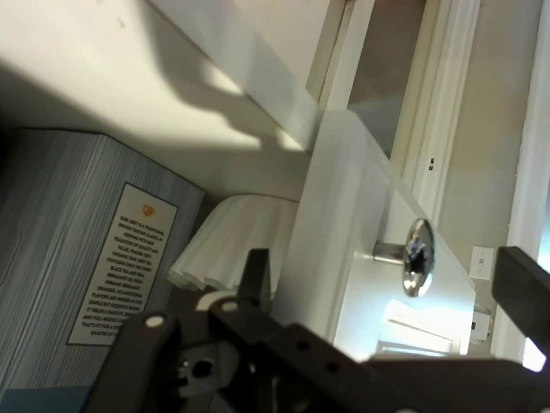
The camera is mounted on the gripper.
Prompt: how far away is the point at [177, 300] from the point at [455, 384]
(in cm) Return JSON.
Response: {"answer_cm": 19.3}

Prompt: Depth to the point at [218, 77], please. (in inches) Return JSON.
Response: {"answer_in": 4.7}

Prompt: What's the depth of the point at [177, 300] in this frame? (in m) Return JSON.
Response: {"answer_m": 0.252}

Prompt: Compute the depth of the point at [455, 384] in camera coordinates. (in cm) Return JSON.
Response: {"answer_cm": 8.5}

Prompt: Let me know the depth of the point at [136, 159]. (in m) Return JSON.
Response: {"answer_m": 0.220}

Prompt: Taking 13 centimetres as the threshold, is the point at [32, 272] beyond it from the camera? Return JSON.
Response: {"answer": true}

